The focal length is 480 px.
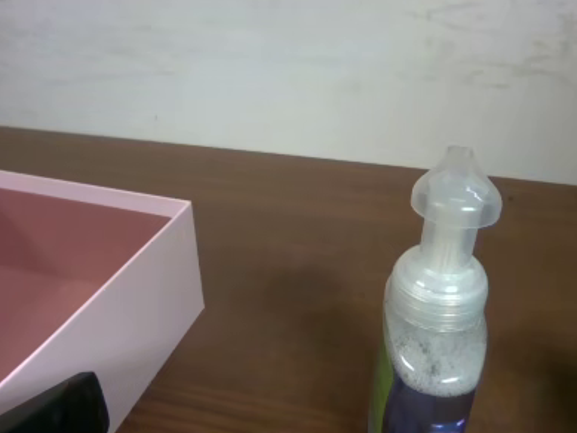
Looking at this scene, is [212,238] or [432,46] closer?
[212,238]

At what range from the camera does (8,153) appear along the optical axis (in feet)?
2.104

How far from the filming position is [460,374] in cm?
18.8

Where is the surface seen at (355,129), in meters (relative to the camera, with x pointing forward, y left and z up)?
(0.608, -0.086, 0.110)

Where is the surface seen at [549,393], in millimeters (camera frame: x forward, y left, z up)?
(299, -172, -117)

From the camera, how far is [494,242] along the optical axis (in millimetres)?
458

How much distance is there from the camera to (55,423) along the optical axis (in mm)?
81

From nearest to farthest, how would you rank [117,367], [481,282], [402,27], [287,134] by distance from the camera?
1. [481,282]
2. [117,367]
3. [402,27]
4. [287,134]

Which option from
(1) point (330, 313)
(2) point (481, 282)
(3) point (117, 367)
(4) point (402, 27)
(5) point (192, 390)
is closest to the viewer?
(2) point (481, 282)

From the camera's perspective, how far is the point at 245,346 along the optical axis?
13.53 inches

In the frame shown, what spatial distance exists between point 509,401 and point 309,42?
1.449ft

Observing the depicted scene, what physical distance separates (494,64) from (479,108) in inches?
2.09

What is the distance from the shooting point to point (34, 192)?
368mm

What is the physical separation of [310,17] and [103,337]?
43.5cm

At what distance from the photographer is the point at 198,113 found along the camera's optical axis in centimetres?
64.7

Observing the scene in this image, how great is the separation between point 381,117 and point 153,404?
0.424m

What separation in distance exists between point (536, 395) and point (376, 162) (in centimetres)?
37.9

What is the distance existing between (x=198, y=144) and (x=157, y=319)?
396mm

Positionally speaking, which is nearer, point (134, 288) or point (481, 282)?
point (481, 282)

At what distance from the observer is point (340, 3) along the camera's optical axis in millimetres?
541

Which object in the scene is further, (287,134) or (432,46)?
(287,134)

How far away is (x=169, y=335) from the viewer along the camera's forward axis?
0.330m

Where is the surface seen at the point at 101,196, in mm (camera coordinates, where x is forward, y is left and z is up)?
(353, 130, 14)
